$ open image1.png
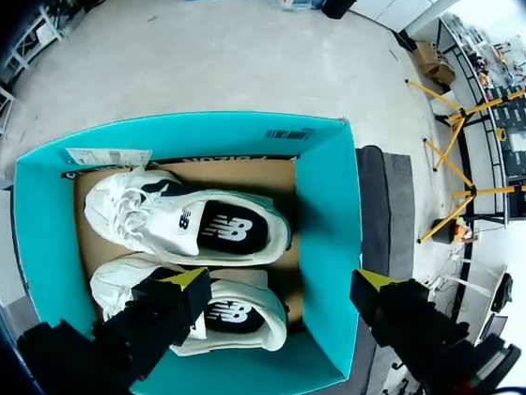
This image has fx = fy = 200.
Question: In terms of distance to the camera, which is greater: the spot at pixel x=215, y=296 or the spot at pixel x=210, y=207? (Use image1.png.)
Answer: The spot at pixel x=210, y=207.

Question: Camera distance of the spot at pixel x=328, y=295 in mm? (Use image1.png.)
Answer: 195 millimetres.

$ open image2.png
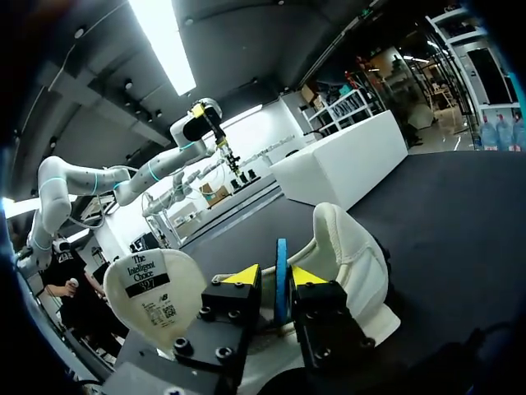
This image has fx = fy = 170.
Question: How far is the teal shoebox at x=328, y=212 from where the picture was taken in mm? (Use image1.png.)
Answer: 192 millimetres.

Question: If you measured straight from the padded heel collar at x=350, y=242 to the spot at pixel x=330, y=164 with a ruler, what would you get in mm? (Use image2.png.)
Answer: 232 millimetres.

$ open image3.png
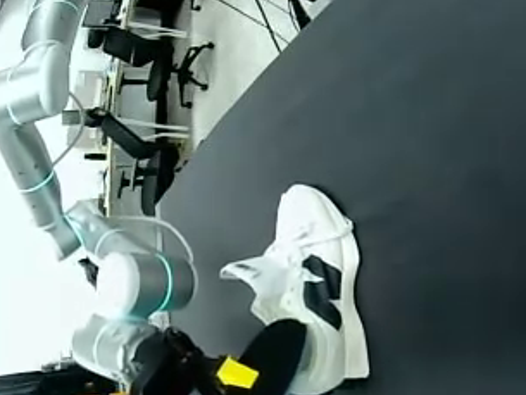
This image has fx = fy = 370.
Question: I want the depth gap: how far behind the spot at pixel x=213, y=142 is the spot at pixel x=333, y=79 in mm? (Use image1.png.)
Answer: 991 millimetres.

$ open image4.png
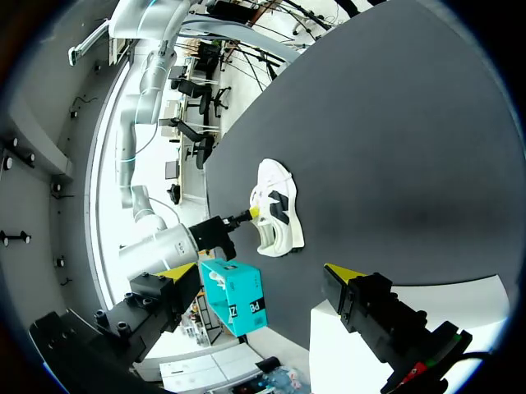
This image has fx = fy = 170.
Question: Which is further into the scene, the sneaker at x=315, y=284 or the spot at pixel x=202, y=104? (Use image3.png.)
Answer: The spot at pixel x=202, y=104.

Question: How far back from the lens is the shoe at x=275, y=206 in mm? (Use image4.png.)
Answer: 448 millimetres.

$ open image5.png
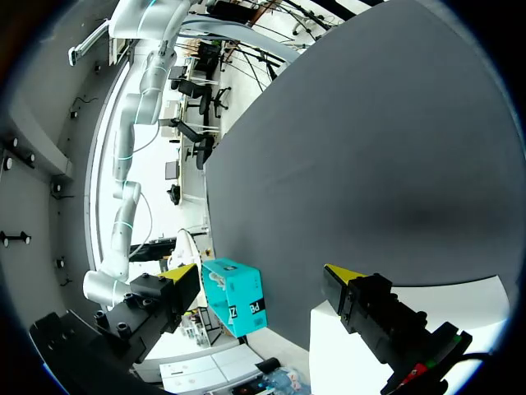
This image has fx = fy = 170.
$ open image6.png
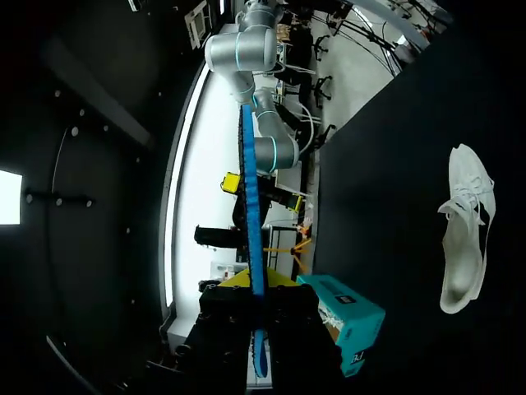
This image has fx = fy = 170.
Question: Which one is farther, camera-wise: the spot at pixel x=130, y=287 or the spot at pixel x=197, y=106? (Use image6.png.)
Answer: The spot at pixel x=197, y=106.

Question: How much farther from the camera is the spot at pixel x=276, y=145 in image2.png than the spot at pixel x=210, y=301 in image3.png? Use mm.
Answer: 3057 millimetres.

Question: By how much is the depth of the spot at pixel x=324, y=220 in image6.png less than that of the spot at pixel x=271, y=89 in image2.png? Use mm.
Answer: 3662 millimetres.

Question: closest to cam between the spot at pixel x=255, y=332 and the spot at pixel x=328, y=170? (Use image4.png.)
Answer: The spot at pixel x=328, y=170.

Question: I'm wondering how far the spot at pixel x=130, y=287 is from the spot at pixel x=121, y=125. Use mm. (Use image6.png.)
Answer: 2883 millimetres.

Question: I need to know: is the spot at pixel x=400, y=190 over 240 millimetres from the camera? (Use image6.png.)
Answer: Yep.

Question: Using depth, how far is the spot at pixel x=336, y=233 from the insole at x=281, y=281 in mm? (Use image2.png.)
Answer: 49 millimetres.

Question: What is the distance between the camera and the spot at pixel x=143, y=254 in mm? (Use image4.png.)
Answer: 283 millimetres.

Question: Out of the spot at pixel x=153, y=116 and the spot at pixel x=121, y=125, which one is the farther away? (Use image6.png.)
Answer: The spot at pixel x=153, y=116.

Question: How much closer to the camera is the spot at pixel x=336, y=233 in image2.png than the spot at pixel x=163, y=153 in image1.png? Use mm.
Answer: 93 millimetres.

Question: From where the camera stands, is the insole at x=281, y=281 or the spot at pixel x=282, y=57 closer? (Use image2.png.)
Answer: The insole at x=281, y=281.

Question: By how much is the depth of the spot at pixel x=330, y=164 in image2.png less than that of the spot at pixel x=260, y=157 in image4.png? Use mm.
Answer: 316 millimetres.

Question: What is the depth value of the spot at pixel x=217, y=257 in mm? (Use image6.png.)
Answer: 3126 millimetres.

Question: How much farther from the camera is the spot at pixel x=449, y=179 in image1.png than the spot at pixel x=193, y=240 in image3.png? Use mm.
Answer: 408 millimetres.

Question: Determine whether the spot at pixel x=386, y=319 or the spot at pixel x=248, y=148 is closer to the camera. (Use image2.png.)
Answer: The spot at pixel x=386, y=319.

